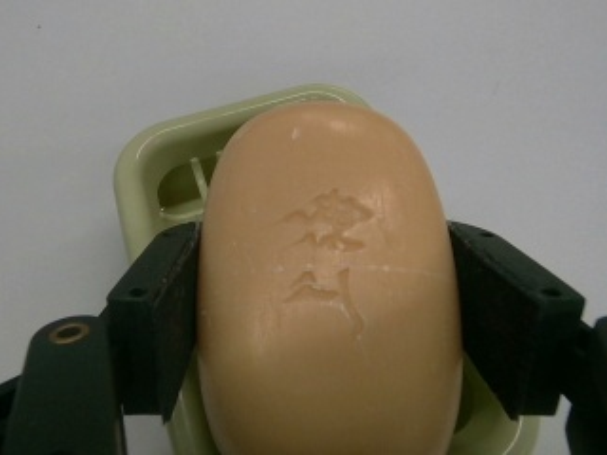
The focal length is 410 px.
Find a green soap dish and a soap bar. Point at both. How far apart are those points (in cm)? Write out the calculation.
Green soap dish: at (167, 156), depth ≈ 12.9 cm
Soap bar: at (331, 353), depth ≈ 7.1 cm
Offset across the image ≈ 6.2 cm
Depth offset = 12.9 − 7.1 = 5.8 cm
Total distance = √(offset across the image² + depth offset²) = √(6.2² + 5.8²) = 8.5 cm
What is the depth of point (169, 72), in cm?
18.0
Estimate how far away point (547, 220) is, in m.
0.151
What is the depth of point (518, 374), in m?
0.070
